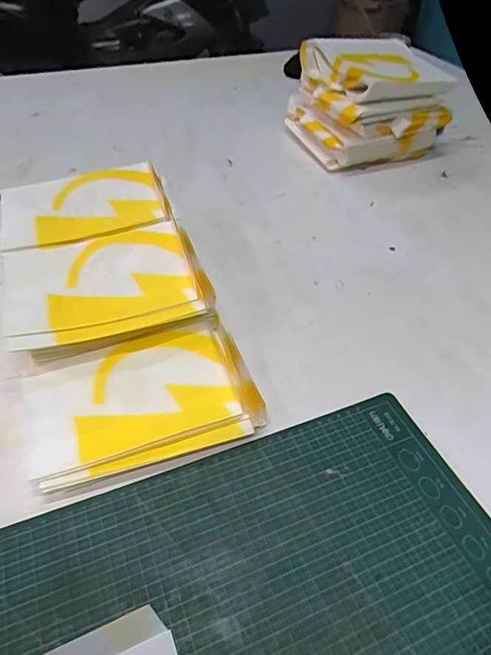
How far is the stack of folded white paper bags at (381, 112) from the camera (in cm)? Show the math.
Endpoints: (286, 113), (451, 112)
Actual span ~ 29.2 cm
Span in pixels = sqrt((451 - 286)**2 + (113 - 112)**2) = 165 px
Focal length ~ 470 px
Distance = focal length * actual span / span in pixels = 470 * 29.2 / 165 = 83.2 cm
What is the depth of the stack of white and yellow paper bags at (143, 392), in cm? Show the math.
Endpoints: (27, 449), (254, 382)
Actual span ~ 21.0 cm
Span in pixels = sqrt((254 - 27)**2 + (449 - 382)**2) = 237 px
Distance = focal length * actual span / span in pixels = 470 * 21.0 / 237 = 41.6 cm
